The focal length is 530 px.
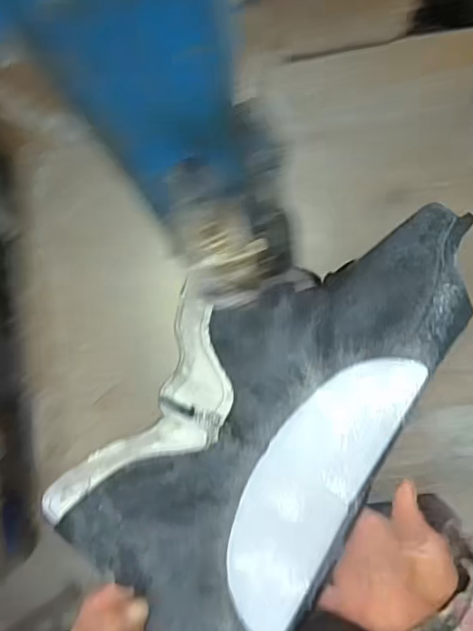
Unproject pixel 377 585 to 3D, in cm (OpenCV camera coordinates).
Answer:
(10.2, 19.6, 37.0)

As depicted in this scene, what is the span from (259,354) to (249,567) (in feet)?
0.528

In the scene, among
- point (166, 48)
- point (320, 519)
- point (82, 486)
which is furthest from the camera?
point (82, 486)

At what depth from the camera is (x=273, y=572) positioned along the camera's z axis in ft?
1.127

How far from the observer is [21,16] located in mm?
154

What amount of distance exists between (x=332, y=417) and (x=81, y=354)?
387 mm

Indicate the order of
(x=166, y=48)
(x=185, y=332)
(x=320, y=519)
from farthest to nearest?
(x=185, y=332) > (x=320, y=519) > (x=166, y=48)

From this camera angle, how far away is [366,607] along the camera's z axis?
366 mm

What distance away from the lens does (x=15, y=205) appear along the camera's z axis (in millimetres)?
669

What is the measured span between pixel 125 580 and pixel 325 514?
150 millimetres

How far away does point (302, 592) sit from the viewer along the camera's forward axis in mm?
336

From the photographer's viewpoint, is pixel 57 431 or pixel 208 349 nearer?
pixel 208 349

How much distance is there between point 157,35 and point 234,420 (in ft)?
0.988

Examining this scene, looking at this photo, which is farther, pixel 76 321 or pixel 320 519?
pixel 76 321

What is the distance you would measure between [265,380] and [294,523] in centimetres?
11.2

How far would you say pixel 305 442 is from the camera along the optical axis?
390mm

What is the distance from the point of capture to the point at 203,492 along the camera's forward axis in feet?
1.253

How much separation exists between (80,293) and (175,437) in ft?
1.009

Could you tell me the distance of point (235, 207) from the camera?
267mm

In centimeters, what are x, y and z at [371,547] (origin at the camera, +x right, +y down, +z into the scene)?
(10.0, 17.1, 38.0)

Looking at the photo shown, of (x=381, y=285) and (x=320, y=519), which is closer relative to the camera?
(x=320, y=519)

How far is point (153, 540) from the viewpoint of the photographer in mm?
364

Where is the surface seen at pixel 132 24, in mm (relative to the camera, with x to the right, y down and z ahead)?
(-31, -85, 164)
